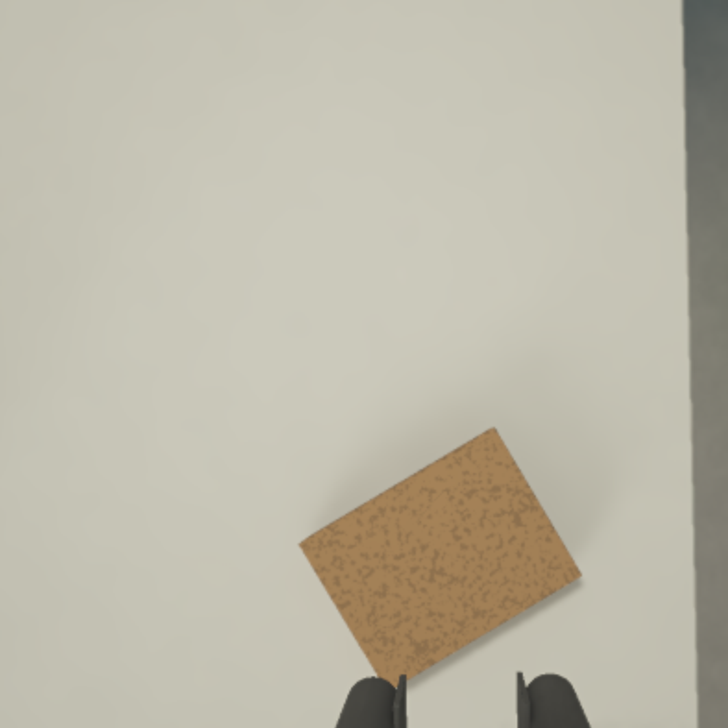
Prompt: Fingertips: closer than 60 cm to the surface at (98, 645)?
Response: Yes.

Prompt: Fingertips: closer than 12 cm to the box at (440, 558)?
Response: No.

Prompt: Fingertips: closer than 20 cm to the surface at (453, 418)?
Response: No.

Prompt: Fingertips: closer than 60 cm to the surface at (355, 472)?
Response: Yes.

